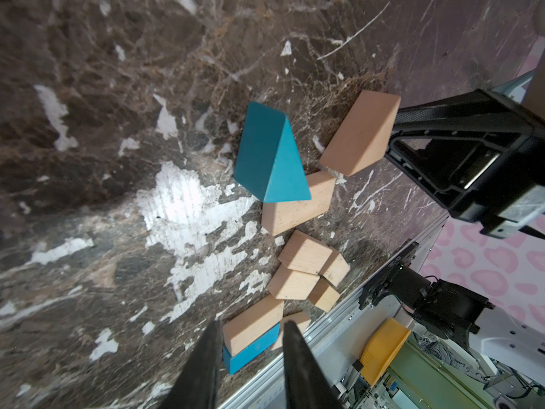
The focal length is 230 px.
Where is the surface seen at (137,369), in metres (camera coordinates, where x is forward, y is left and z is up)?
(0.151, 0.094, -0.107)

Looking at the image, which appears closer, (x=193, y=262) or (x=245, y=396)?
(x=193, y=262)

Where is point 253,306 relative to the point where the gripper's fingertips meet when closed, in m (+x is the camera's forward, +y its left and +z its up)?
(0.115, 0.010, -0.038)

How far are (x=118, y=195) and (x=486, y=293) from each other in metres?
0.933

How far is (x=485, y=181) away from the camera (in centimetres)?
17.1

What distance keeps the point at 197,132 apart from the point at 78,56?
0.158 feet

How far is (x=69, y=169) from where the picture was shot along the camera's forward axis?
3.15 inches

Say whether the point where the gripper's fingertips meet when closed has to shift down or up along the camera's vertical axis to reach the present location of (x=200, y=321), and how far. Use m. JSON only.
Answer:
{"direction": "down", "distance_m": 0.035}

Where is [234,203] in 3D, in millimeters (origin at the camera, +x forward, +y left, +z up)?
(142, 25, 1)

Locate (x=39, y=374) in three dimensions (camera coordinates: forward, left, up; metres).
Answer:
(0.106, 0.120, -0.082)

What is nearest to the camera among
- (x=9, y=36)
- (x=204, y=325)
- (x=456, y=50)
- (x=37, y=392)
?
(x=9, y=36)

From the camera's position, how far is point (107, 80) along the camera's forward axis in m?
0.077

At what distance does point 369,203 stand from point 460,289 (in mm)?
300

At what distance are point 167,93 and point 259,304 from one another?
181 millimetres

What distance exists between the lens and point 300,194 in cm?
13.1

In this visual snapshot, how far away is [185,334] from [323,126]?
0.575 ft

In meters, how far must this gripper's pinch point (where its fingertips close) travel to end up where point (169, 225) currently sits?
0.066

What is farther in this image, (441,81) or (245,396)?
(245,396)

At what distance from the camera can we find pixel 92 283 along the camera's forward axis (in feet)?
0.342

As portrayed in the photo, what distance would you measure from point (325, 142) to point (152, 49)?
0.126 m

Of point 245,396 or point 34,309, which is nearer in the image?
point 34,309

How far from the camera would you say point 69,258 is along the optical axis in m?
0.093

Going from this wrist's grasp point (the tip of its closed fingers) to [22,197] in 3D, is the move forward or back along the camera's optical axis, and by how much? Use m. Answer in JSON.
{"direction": "back", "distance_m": 0.021}

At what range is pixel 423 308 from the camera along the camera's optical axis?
449 mm

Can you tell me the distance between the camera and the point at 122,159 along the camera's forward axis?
0.091m

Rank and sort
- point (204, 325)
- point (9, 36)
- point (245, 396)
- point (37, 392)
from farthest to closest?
point (245, 396) → point (204, 325) → point (37, 392) → point (9, 36)

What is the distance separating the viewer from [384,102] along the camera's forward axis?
16.5cm
